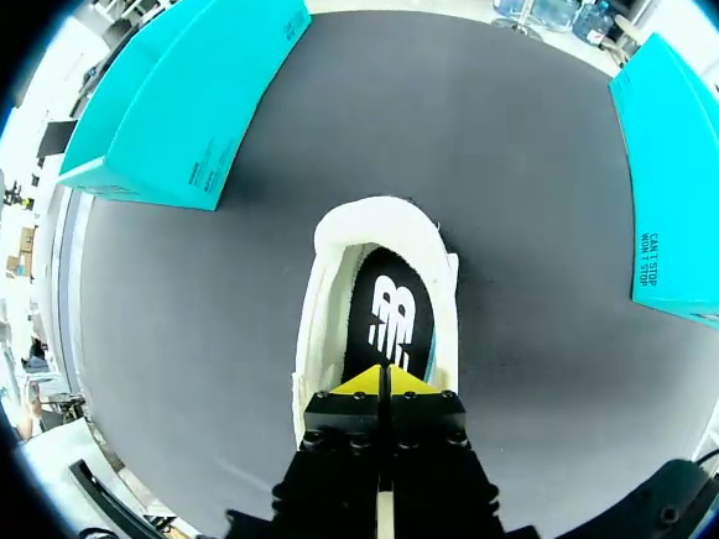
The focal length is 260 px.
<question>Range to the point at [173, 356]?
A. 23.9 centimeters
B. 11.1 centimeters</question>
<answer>A. 23.9 centimeters</answer>
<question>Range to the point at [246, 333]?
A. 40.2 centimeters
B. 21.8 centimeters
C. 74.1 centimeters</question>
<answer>B. 21.8 centimeters</answer>
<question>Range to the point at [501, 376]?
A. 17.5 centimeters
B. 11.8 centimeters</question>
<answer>A. 17.5 centimeters</answer>
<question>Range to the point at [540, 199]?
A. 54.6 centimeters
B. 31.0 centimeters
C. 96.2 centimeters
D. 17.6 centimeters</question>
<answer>D. 17.6 centimeters</answer>
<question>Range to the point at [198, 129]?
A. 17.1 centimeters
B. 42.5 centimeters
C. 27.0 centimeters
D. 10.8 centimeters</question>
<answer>A. 17.1 centimeters</answer>
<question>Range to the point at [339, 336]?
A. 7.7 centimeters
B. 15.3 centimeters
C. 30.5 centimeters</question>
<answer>B. 15.3 centimeters</answer>
